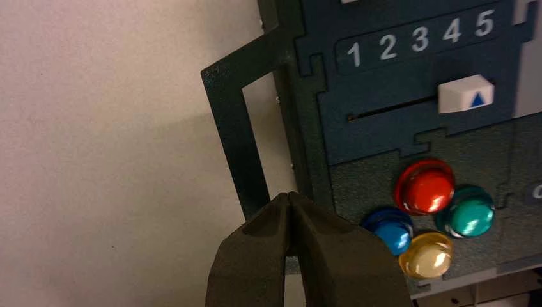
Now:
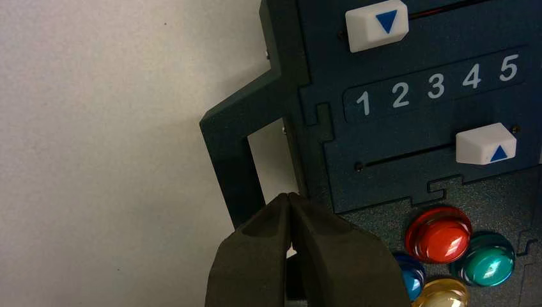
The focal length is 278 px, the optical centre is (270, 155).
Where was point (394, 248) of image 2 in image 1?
[384, 202]
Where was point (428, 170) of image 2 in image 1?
[414, 122]
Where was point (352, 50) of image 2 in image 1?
[343, 1]
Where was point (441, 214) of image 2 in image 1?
[427, 166]
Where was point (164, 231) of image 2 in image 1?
[160, 206]
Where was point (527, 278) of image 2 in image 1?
[505, 232]
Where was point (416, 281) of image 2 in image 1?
[405, 232]
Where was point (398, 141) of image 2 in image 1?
[386, 92]
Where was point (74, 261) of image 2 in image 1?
[68, 239]
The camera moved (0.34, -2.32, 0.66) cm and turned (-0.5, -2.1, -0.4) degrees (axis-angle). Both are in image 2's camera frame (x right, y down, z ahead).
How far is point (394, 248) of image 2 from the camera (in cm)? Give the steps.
In image 1: (384, 202)
Lens distortion: small
With the camera's turn undone = (384, 202) rotated by (0.5, 2.1, 0.4) degrees = (396, 201)
Parallax in y = 201 - 248 = -47 px
Pixels from centre = 201 - 155 = 46 px
Depth = (focal length · move down - pixels from centre · move ahead) / parallax = (278 · (-2.32) - 46 · 0.66) / (-47) = (-644.96 - 30.36) / (-47) = -675.32 / (-47) = 14.4 cm
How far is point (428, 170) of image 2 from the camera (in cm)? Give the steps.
In image 1: (414, 122)
Lens distortion: small
With the camera's turn undone = (414, 122) rotated by (0.5, 2.1, 0.4) degrees = (428, 120)
Parallax in y = 120 - 170 = -50 px
Pixels from centre = 120 - 155 = -35 px
Depth = (focal length · move down - pixels from centre · move ahead) / parallax = (278 · (-2.32) - (-35) · 0.66) / (-50) = (-644.96 - (-23.1)) / (-50) = -621.86 / (-50) = 12.4 cm
